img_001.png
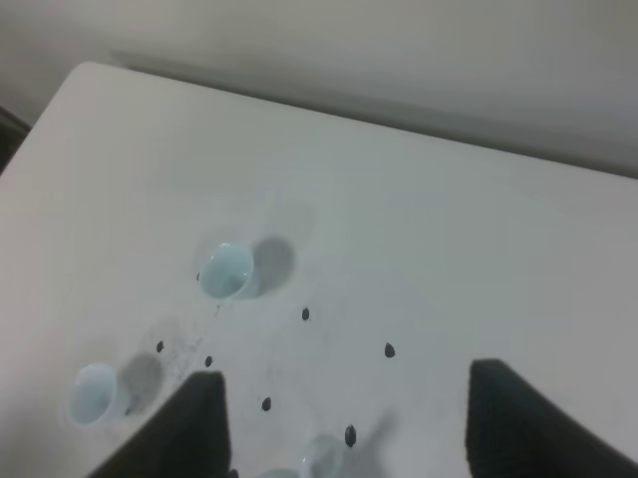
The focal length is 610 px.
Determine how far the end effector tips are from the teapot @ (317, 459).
roughly 15.0 inches
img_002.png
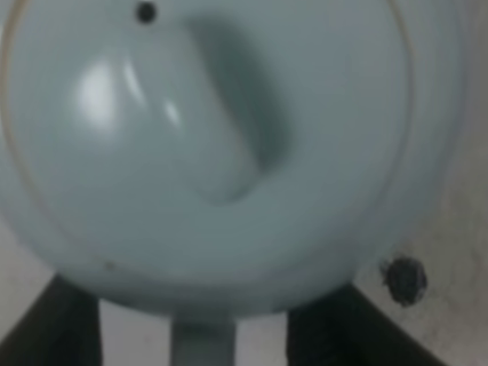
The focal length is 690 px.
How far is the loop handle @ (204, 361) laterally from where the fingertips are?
right by 0.1 inches
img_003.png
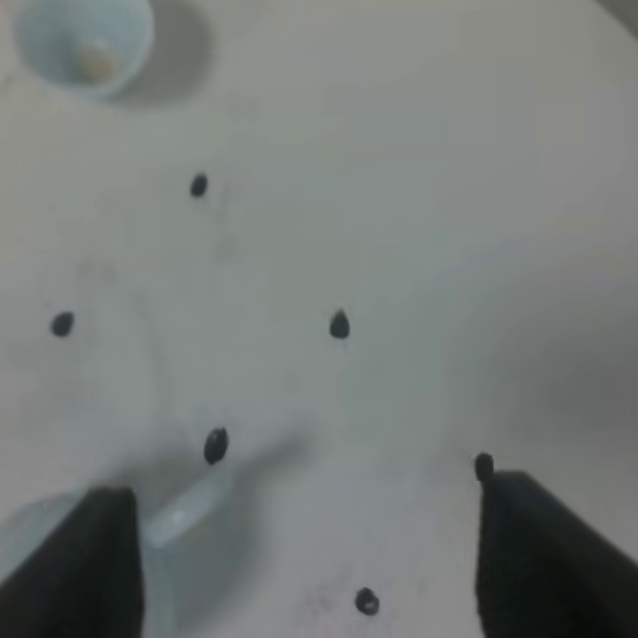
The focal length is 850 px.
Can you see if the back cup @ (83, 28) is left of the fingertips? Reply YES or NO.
YES
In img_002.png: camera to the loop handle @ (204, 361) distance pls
roughly 4.0 inches
